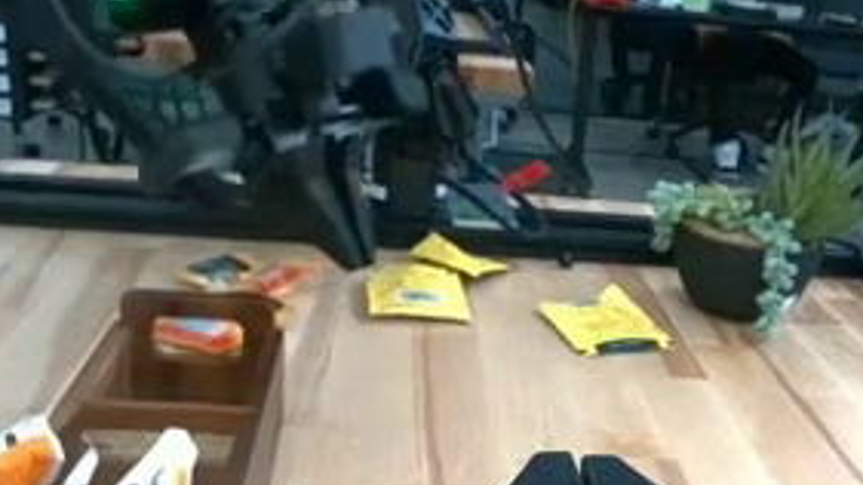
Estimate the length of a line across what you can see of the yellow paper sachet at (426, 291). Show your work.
Physical size ≈ 6.4 cm
Opposite edges: (366, 287), (464, 295)
Size in the image = √((464 − 366)² + (295 − 287)²) = 98 px
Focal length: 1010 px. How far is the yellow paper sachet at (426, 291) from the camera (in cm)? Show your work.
Distance from the camera = focal length × physical size / size in the image = 1010 × 6.4 / 98 = 66.0 cm
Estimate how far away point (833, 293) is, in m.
0.741
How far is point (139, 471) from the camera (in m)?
0.276
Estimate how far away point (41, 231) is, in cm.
71.6
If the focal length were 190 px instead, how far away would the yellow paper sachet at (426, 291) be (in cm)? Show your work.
Distance from the camera = focal length × physical size / size in the image = 190 × 6.4 / 98 = 12.4 cm
